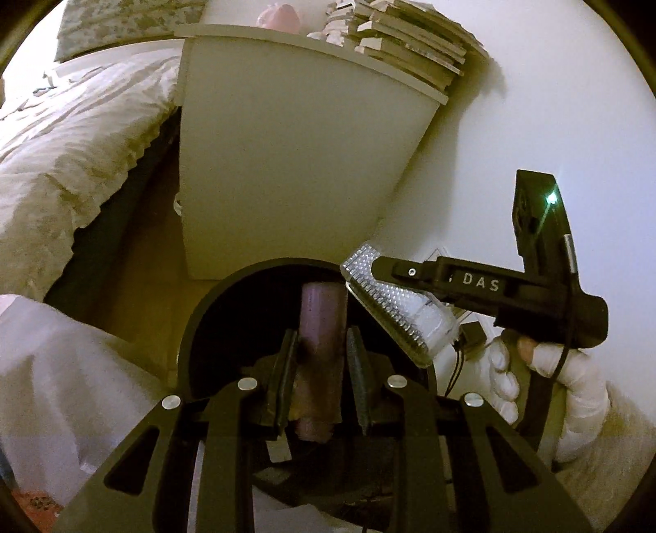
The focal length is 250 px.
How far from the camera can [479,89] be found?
1.215 ft

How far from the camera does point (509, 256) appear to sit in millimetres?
376

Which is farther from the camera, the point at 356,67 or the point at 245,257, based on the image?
the point at 245,257

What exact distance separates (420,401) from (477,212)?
499mm

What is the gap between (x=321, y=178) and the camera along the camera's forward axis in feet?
1.927

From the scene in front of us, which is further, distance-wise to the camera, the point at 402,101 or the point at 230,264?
the point at 230,264

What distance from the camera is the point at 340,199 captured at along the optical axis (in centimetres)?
65.6

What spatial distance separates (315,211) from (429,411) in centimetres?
64.7

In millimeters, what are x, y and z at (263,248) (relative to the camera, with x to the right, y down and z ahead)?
(-180, -75, 743)

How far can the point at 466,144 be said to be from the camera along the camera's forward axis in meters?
0.442

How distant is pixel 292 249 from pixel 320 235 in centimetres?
9.8

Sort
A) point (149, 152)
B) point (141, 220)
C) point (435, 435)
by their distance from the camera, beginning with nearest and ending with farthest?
point (435, 435)
point (149, 152)
point (141, 220)

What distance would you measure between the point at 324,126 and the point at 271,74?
165 mm

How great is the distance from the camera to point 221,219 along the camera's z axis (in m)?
0.617

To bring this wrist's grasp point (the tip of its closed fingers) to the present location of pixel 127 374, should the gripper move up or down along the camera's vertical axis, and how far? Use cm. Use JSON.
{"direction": "down", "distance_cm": 2.9}

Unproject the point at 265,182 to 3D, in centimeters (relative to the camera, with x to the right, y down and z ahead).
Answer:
(-13.6, -21.8, 56.3)

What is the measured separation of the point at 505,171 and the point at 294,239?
0.583m

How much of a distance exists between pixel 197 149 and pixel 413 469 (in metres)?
0.588

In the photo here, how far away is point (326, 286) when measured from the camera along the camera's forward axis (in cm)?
12.8

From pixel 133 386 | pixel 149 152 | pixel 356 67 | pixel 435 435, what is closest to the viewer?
pixel 435 435

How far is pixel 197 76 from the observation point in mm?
319

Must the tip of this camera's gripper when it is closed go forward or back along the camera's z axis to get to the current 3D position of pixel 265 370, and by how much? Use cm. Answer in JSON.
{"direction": "back", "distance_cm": 4.0}

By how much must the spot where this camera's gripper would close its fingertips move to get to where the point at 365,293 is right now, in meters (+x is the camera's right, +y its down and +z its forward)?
(0.034, -0.019, 0.072)

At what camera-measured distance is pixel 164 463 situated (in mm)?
41

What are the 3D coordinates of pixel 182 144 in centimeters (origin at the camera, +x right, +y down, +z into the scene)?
(-30.0, -27.7, 42.6)

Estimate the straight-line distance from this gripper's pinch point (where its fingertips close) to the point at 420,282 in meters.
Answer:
0.082
